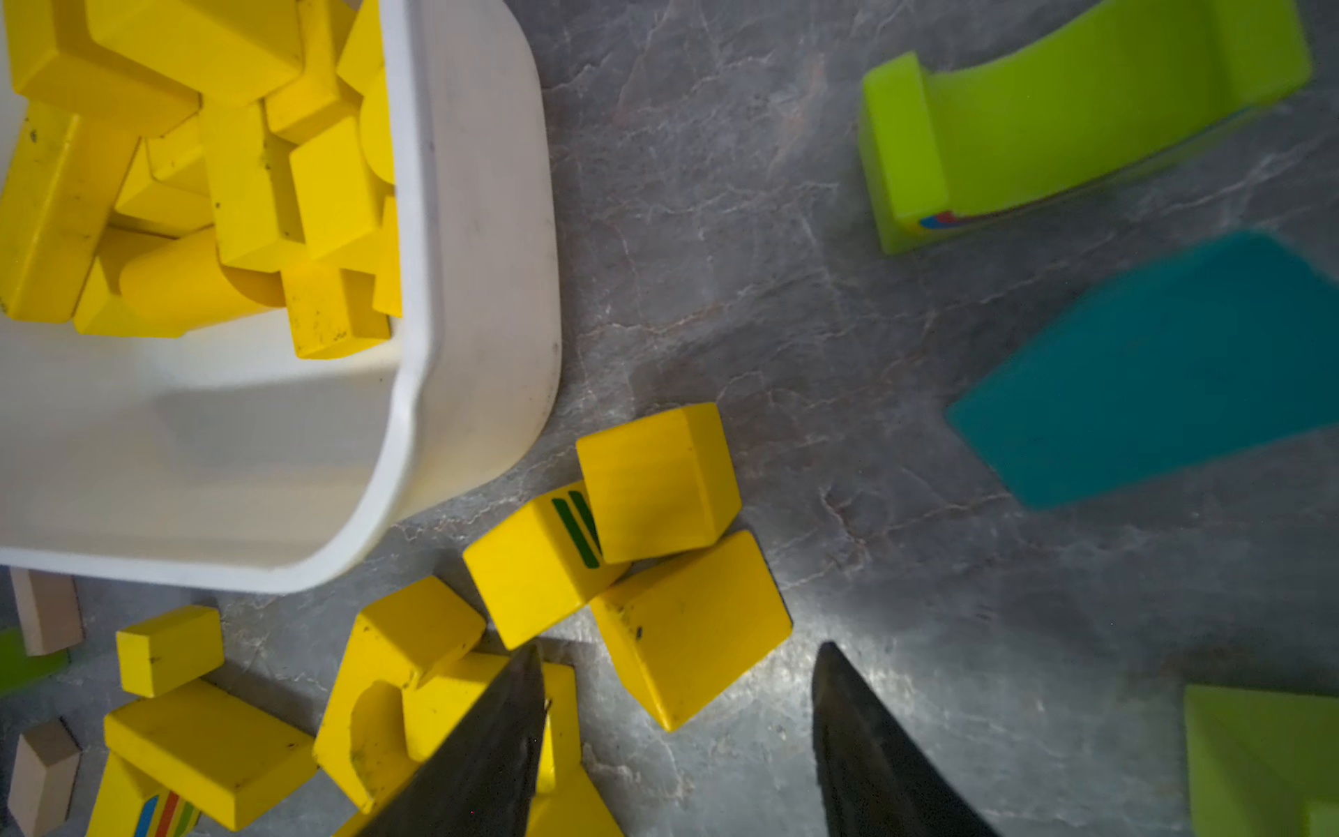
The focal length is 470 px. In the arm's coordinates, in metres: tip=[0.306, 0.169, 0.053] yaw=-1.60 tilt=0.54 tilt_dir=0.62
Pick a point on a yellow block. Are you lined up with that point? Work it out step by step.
Yellow block: at (689, 627)
Spot straight below the gripper: (707, 621)
Error right in the picture ~ -0.004 m
Error up in the picture ~ -0.001 m
Picture right, in the arm's axes = (cos(yaw), sin(yaw)) = (cos(-1.60), sin(-1.60)) = (-0.029, -1.000)
Picture up, in the arm's axes = (-sin(yaw), cos(yaw)) = (1.000, -0.029)
Move = error right * picture right + error up * picture up = -0.004 * (-0.029, -1.000) + (-0.001) * (1.000, -0.029) = (-0.001, 0.004) m
Target = tip + move = (0.306, 0.169) + (-0.001, 0.004) = (0.305, 0.173) m
Length of the move = sqrt((-0.001)**2 + 0.004**2) = 0.004 m
Lined up (within 0.02 m)? 0.004 < 0.02, so yes
